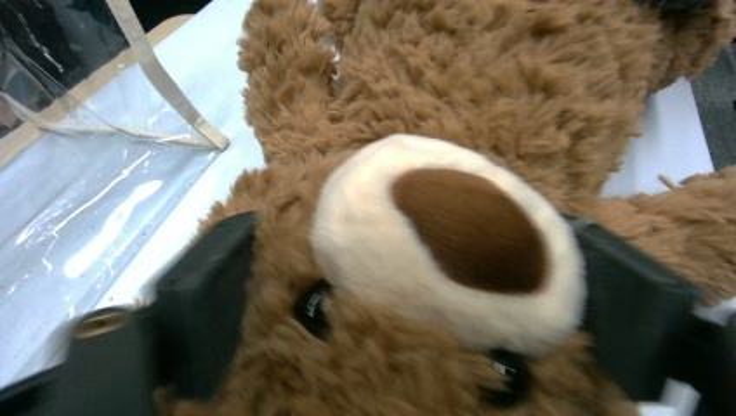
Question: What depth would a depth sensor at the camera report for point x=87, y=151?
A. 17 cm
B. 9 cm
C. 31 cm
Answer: C.

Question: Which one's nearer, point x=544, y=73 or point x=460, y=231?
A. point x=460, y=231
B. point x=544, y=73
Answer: A.

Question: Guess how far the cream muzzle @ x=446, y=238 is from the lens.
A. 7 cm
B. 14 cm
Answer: A.

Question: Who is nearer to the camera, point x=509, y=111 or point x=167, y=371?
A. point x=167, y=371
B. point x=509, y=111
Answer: A.

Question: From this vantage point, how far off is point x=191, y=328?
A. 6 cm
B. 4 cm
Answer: A.

